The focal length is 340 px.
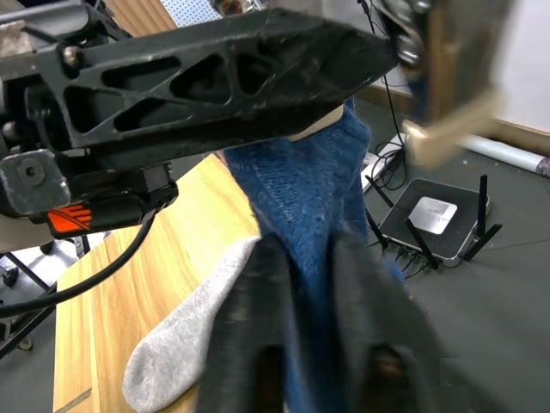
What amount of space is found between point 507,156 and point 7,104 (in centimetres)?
114.7

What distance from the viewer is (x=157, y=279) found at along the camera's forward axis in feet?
1.290

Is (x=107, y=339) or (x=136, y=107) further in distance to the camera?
(x=107, y=339)

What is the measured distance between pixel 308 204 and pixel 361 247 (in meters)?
0.019

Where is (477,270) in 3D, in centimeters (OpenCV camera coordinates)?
(50.9, 16.8, 83.4)

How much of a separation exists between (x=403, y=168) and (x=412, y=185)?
0.119 metres

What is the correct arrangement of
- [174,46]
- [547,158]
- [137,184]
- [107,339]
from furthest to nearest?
[547,158] > [107,339] > [137,184] > [174,46]

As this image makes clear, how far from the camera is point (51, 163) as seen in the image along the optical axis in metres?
0.074

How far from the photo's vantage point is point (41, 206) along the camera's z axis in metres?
0.077

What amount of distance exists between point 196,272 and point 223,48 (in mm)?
330

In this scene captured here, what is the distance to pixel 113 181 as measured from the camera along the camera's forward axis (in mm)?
86

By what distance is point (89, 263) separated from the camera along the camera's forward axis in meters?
0.491

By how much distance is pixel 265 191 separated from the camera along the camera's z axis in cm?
9.3

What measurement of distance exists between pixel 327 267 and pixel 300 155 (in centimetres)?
3.3

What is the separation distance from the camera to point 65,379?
35.7cm

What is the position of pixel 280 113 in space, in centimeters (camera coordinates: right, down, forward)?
(0.1, -2.0, 7.5)

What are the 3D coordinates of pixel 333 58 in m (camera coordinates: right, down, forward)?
(0.013, -0.031, 0.072)

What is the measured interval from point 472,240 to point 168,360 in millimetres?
816

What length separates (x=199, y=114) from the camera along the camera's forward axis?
0.233 ft

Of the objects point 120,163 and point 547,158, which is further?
point 547,158

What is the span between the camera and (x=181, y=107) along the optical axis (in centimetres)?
7.1

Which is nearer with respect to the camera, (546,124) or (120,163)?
(120,163)

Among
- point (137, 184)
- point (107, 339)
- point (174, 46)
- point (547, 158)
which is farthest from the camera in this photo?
point (547, 158)
